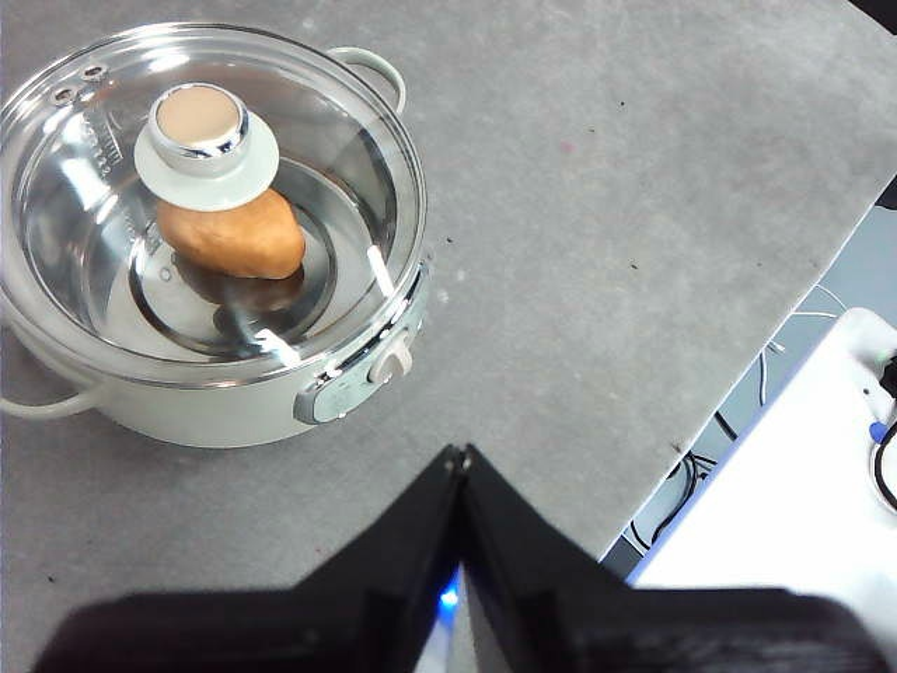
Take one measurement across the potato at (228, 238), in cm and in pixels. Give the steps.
Actual span ≈ 8.0 cm
Edges: (171, 245), (302, 230)
Span in pixels = √((302 - 171)² + (245 - 230)²) = 132 px
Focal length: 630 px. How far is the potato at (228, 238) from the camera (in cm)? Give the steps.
Depth = focal length · actual span / span in pixels = 630 · 8.0 / 132 = 38.2 cm
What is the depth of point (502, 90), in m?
0.62
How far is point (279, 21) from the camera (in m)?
0.60
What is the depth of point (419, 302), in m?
0.41
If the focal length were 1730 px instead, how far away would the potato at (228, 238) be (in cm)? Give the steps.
Depth = focal length · actual span / span in pixels = 1730 · 8.0 / 132 = 104.8 cm
